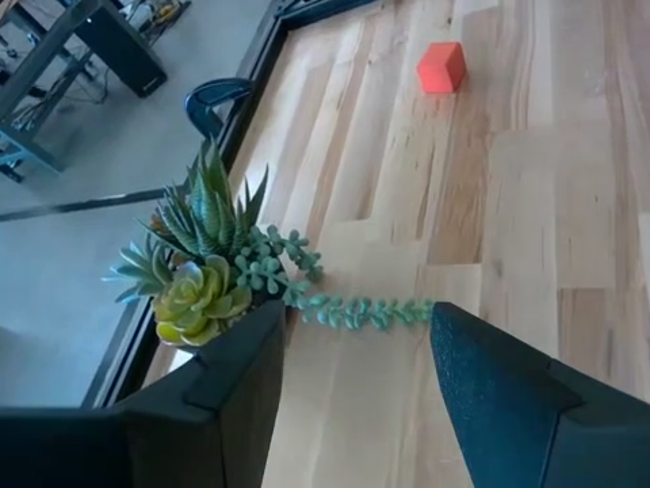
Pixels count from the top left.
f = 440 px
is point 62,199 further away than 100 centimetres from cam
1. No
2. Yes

2

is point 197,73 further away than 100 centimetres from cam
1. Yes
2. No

1

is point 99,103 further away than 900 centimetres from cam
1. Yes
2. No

2

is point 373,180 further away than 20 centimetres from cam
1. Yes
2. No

1

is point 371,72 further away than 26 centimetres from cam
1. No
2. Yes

2

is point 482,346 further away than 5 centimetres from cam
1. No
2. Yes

2

